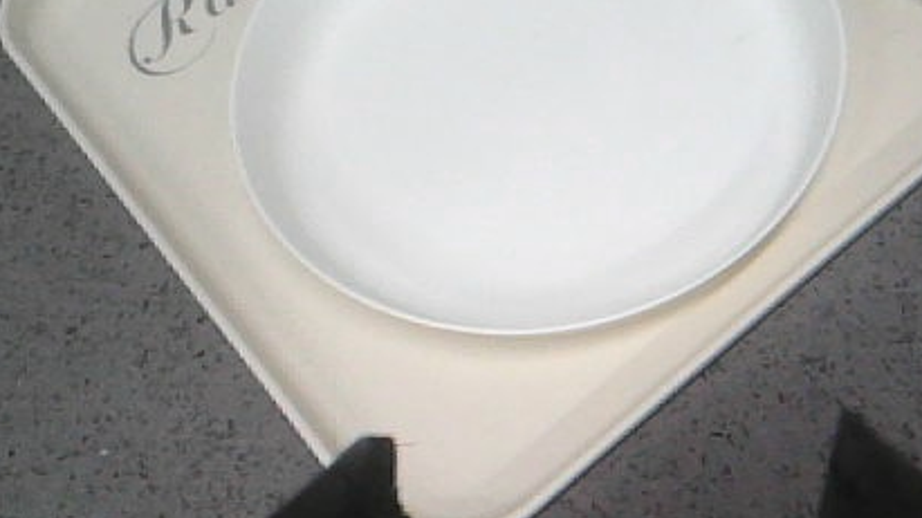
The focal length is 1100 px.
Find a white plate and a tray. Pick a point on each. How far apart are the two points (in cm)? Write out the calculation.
White plate: at (541, 77), depth ≈ 34.8 cm
Tray: at (122, 16), depth ≈ 37.7 cm
Offset in the image plane ≈ 14.7 cm
Depth offset = 37.7 − 34.8 = 2.9 cm
Distance = √(offset in the image plane² + depth offset²) = √(14.7² + 2.9²) = 15.0 cm
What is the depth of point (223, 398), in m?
0.308
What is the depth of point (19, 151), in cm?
35.6
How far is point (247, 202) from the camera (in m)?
0.337
